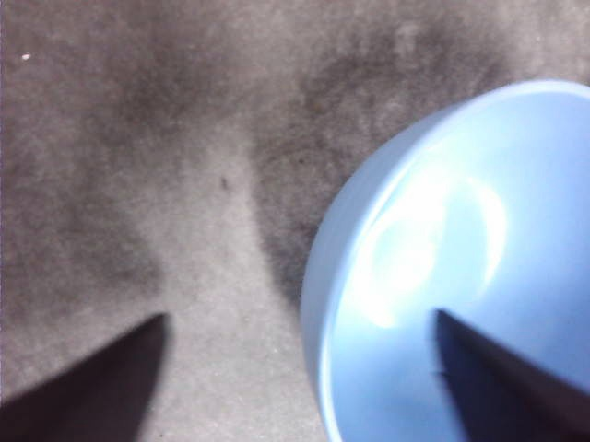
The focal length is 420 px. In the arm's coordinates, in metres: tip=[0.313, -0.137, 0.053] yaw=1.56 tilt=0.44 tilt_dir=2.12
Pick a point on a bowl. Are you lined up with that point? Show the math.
Bowl: pixel (461, 259)
Going straight down, the gripper lands at: (305, 322)
Error right in the picture ≈ 0.082 m
Error up in the picture ≈ 0.006 m
Picture right, in the arm's axes = (cos(yaw), sin(yaw)) = (cos(1.56), sin(1.56)) = (0.011, 1.000)
Picture up, in the arm's axes = (-sin(yaw), cos(yaw)) = (-1.000, 0.011)
Move = error right * picture right + error up * picture up = 0.082 * (0.011, 1.000) + 0.006 * (-1.000, 0.011) = (-0.005, 0.082) m
Goal = tip + move = (0.313, -0.137) + (-0.005, 0.082) = (0.308, -0.055) m
Length of the move = sqrt((-0.005)^2 + 0.082^2) = 0.082 m
Lined up (within 0.02 m)? 0.082 >= 0.02, so no
